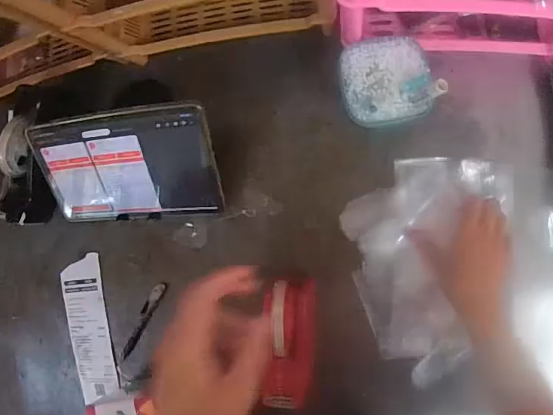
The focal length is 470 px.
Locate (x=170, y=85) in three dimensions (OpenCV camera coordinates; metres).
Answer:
(-0.153, -0.173, 0.631)

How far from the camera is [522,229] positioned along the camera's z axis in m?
0.540

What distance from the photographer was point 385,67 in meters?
0.492

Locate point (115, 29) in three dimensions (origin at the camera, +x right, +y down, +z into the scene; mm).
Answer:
(-221, -241, 567)

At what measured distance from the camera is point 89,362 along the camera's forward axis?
2.161 feet

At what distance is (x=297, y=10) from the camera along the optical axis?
580 millimetres

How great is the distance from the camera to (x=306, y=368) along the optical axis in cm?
58.0

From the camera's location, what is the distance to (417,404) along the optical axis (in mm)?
534

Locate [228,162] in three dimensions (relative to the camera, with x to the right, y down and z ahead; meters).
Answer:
(-0.064, -0.061, 0.622)

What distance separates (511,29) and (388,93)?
0.741 ft

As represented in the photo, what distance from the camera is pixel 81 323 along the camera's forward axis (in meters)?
0.660

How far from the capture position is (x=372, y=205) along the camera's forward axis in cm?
57.3

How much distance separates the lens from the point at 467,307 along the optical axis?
538mm

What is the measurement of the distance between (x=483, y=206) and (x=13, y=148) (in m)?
0.623
